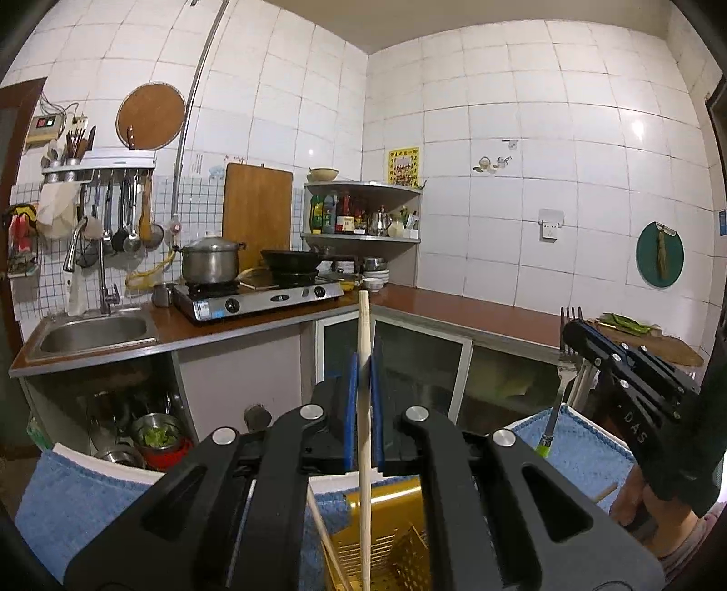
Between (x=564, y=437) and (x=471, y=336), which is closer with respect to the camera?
(x=564, y=437)

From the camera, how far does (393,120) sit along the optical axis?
1793mm

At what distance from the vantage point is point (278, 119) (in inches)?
55.49

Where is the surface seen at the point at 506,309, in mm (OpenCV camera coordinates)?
(755, 105, 1347)

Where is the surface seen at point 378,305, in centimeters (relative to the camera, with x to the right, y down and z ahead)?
(7.3, 7.4, 132.5)

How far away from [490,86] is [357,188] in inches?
44.24

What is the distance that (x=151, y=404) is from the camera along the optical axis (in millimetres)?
893

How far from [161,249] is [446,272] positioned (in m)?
1.594

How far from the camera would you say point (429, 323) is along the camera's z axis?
115.6cm

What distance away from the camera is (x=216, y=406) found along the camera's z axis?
88.0cm

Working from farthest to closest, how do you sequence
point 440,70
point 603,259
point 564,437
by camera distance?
point 440,70 > point 603,259 > point 564,437

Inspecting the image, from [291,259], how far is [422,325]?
64.6 centimetres

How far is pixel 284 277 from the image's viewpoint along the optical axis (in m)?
1.277

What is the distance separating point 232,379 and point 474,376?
965 mm

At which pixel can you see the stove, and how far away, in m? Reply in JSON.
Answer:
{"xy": [259, 296], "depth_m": 1.001}

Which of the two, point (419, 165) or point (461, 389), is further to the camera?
point (419, 165)

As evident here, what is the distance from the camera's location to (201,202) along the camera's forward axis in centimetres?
118.2

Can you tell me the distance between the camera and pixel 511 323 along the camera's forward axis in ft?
3.627
